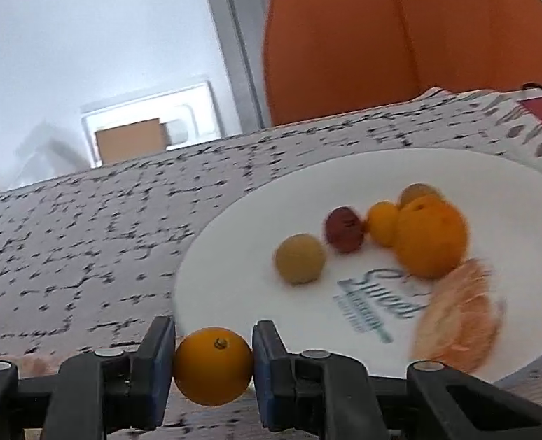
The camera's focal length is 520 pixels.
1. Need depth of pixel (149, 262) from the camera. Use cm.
33.5
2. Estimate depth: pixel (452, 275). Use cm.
23.9
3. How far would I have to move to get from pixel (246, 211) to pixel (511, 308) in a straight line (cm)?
15.8
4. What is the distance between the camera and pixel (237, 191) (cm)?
40.4
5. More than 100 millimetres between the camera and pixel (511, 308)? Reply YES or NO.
YES
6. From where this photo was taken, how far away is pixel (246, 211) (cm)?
30.5
